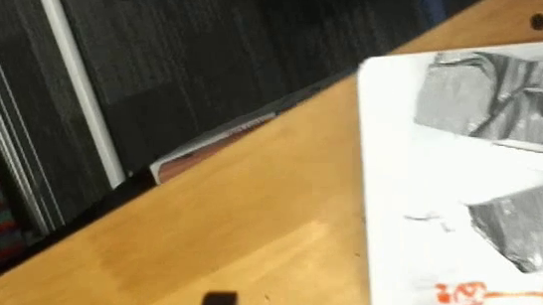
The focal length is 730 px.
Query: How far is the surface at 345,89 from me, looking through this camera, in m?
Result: roughly 0.435 metres
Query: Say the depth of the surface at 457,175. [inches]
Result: roughly 16.5 inches
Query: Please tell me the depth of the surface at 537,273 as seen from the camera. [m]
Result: roughly 0.417 metres
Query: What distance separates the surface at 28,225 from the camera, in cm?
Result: roughly 140.2 centimetres
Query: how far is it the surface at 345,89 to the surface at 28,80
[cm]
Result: roughly 116.4 centimetres
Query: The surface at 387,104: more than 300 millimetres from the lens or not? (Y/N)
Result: Y
